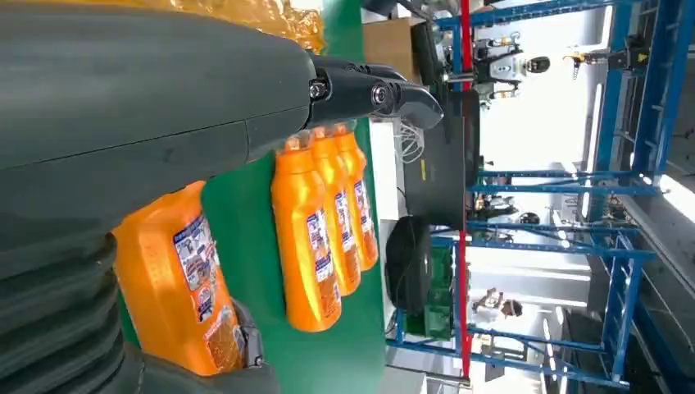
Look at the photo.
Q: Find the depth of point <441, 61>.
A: 78.2 cm
